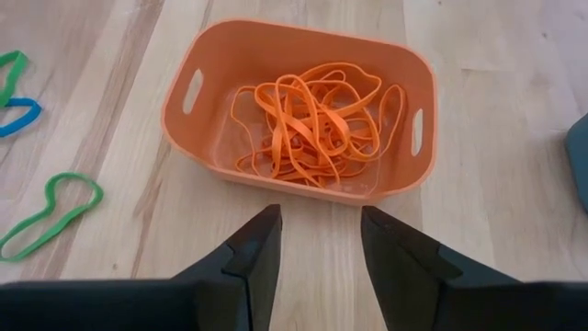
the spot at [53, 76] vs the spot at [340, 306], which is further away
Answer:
spot at [53, 76]
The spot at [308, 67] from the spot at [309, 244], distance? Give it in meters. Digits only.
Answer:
0.12
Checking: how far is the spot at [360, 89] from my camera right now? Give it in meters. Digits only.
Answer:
0.22
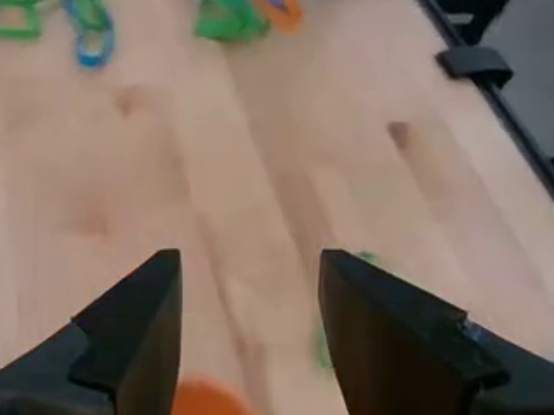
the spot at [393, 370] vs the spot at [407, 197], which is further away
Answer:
spot at [407, 197]
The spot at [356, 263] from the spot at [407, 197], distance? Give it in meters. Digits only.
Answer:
0.25
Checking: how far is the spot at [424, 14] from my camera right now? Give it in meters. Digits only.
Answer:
0.46
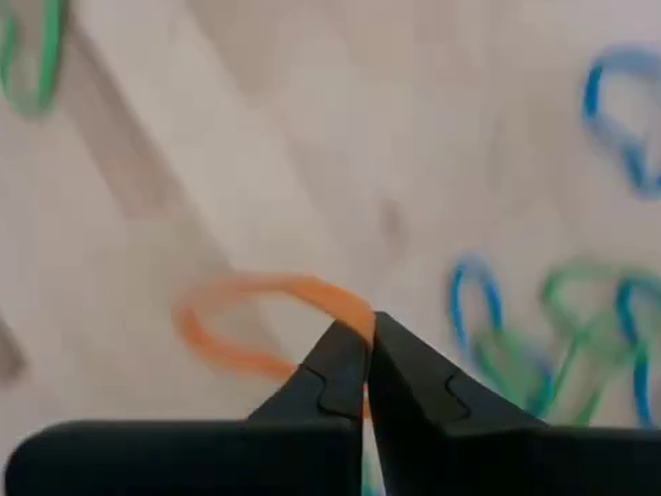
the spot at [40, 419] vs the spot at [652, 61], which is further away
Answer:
spot at [652, 61]
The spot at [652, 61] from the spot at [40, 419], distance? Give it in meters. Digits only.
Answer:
0.32
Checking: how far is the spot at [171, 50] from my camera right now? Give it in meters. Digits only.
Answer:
0.19
